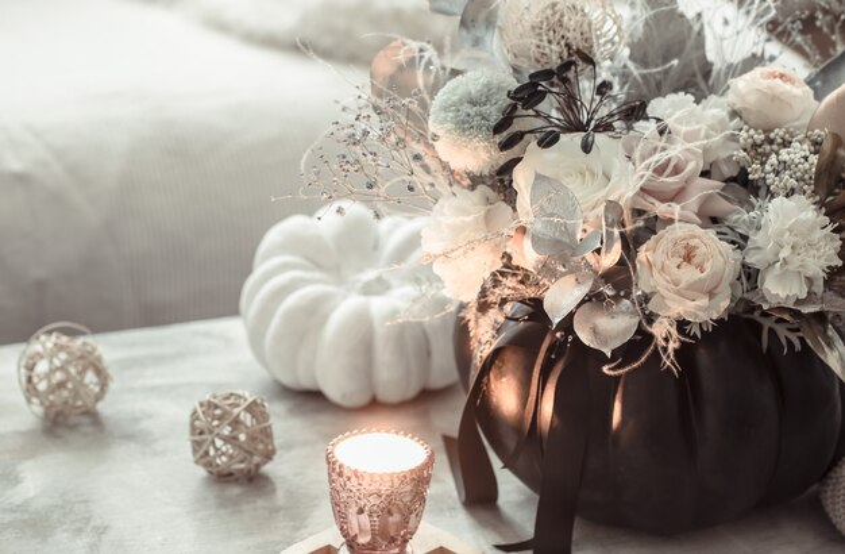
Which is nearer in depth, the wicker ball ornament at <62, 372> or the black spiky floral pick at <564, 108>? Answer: The black spiky floral pick.
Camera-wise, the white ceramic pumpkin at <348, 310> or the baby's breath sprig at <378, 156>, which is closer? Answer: The baby's breath sprig.
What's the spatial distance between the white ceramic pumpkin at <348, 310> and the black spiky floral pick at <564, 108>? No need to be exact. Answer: 1 foot.
